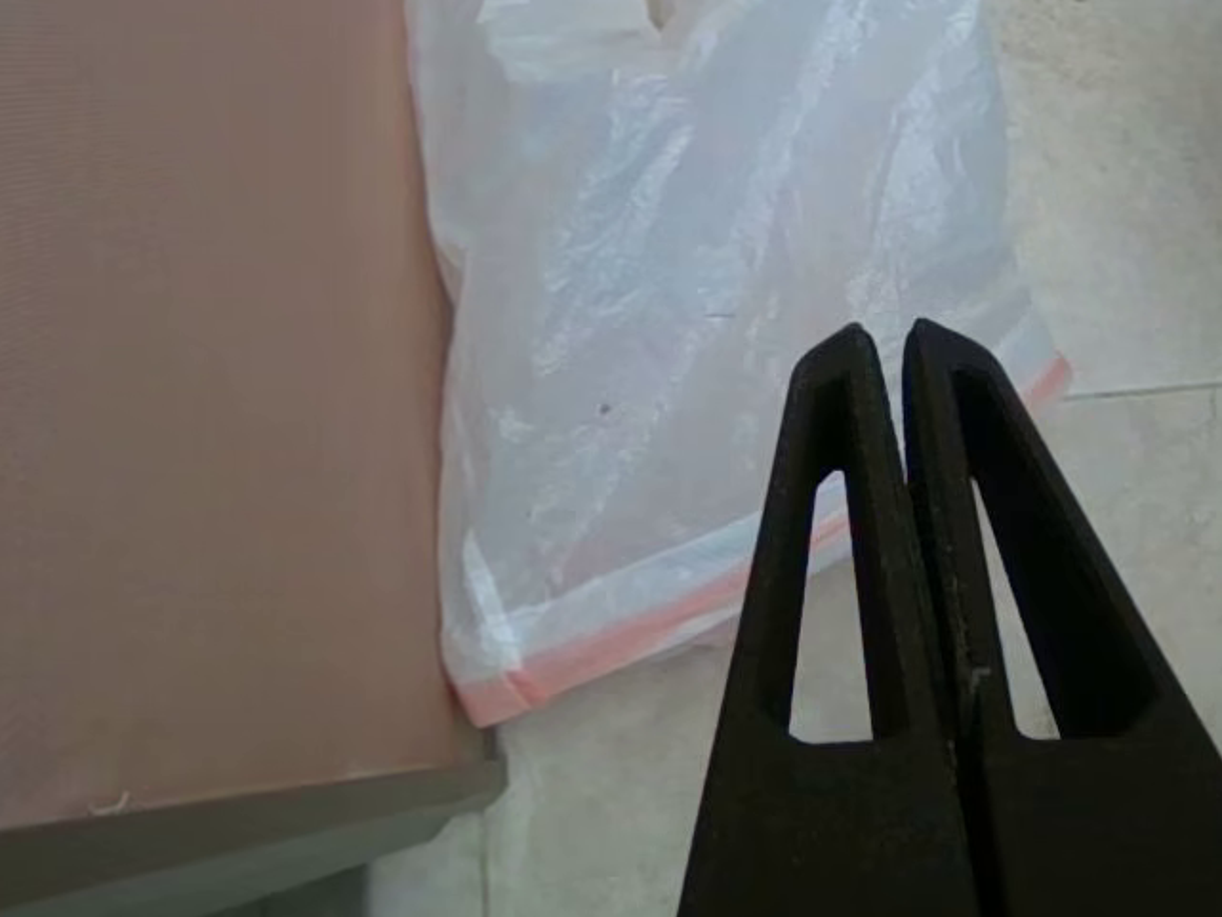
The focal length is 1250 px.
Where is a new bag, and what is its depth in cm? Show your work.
Location: (694, 252)
Opposite edges: (441, 270), (1008, 238)
Size in pixels = √((1008 − 441)² + (270 − 238)²) = 568 px
Actual size ≈ 27.2 cm
Distance = focal length × actual size / size in pixels = 1250 × 27.2 / 568 = 59.9 cm
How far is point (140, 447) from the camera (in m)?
0.336
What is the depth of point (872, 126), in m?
0.589
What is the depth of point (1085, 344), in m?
0.713
